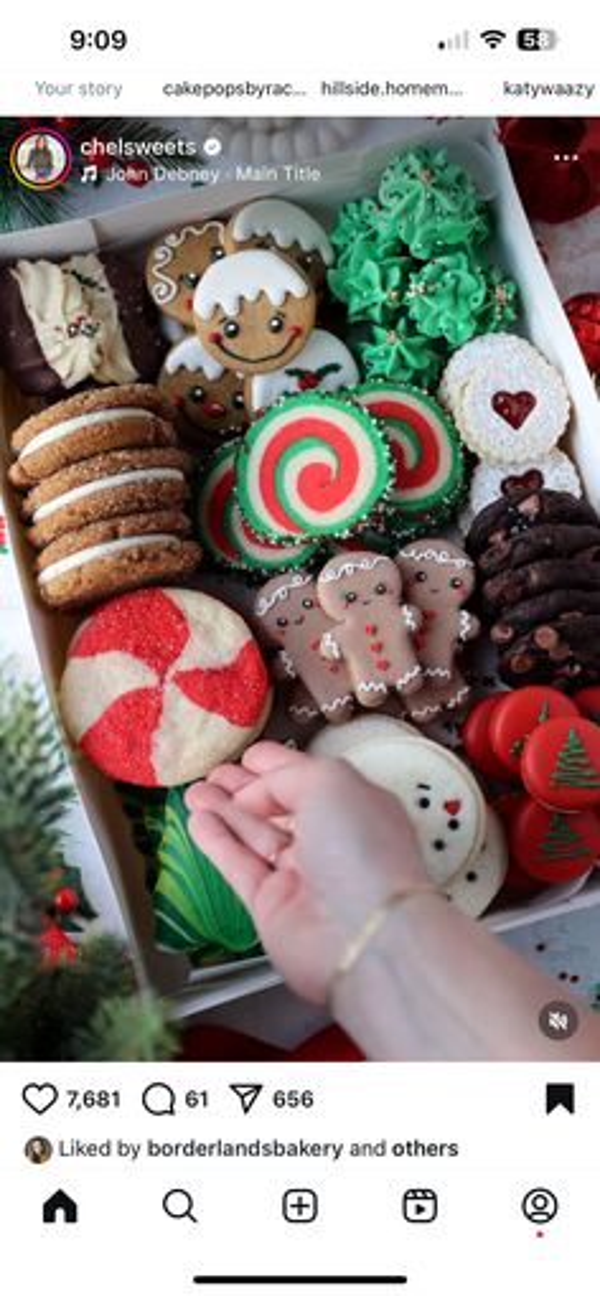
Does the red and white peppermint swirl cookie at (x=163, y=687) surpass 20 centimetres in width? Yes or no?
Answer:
No
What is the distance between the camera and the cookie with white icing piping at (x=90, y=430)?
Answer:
The camera is 89.7 centimetres from the cookie with white icing piping at (x=90, y=430).
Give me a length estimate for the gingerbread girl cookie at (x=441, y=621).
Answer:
Probably 7.1 centimetres.
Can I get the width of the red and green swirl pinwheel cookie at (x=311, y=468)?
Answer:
Approximately 6.5 centimetres.
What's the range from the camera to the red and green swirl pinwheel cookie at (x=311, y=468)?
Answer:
94.6 centimetres from the camera.
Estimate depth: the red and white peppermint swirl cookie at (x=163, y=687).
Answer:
Around 90.1 centimetres.
